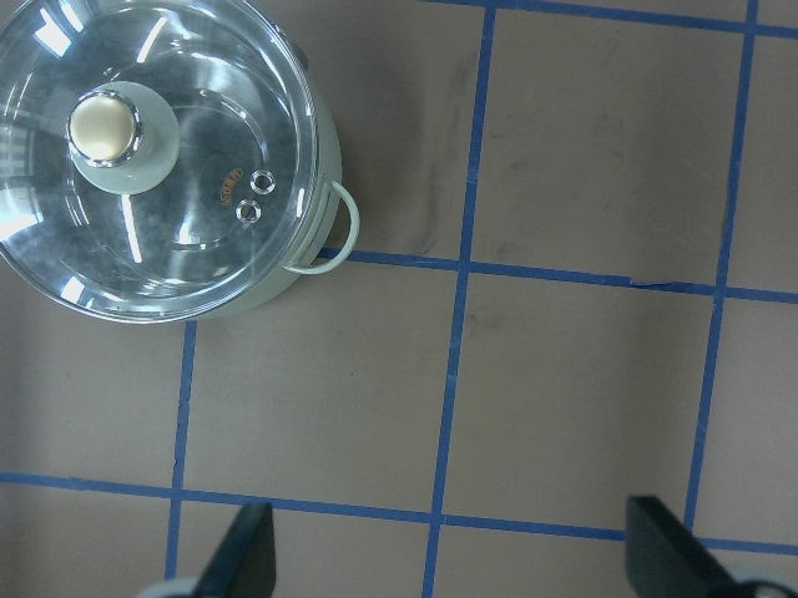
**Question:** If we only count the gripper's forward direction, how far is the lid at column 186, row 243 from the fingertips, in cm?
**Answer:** 28.2 centimeters.

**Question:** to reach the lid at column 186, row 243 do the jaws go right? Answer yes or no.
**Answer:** No.

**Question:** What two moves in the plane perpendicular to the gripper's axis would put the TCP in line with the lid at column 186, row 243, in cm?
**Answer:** Left by 17.5 centimeters, then up by 7.4 centimeters.

